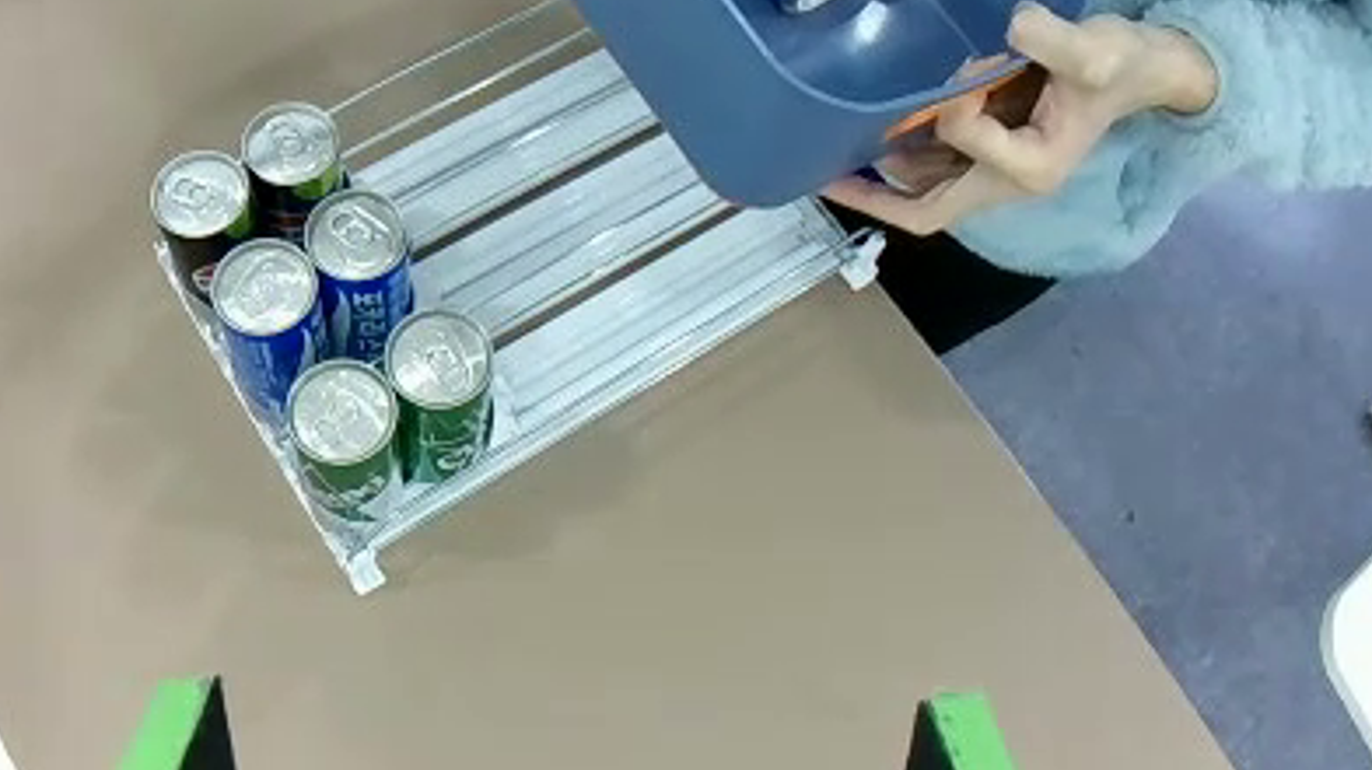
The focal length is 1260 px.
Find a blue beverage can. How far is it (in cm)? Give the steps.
Location: (358, 246)
Endpoints: (322, 285), (407, 265)
Size in the image = √((407 − 322)² + (285 − 265)²) = 87 px
Physical size ≈ 4.3 cm
Distance = focal length × physical size / size in the image = 1260 × 4.3 / 87 = 62.3 cm
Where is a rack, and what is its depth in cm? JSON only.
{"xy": [561, 222], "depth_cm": 77.8}
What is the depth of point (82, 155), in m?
0.78
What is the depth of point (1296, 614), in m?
1.69
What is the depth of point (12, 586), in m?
0.67
